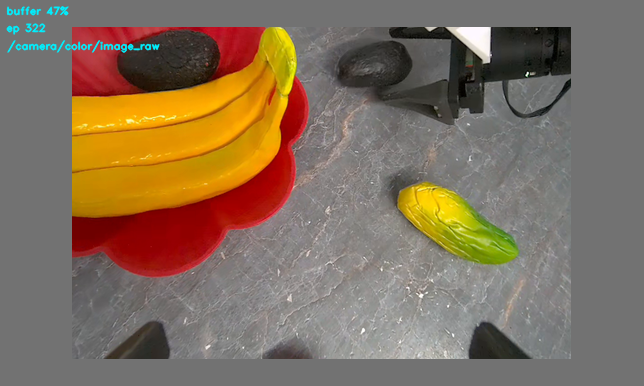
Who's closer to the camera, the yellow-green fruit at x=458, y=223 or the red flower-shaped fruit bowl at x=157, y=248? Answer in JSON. {"estimate": "red flower-shaped fruit bowl"}
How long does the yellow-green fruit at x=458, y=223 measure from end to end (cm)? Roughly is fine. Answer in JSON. {"estimate_cm": 12}
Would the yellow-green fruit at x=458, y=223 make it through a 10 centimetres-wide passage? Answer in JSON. {"estimate": true}
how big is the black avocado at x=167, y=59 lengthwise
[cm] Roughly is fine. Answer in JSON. {"estimate_cm": 9}
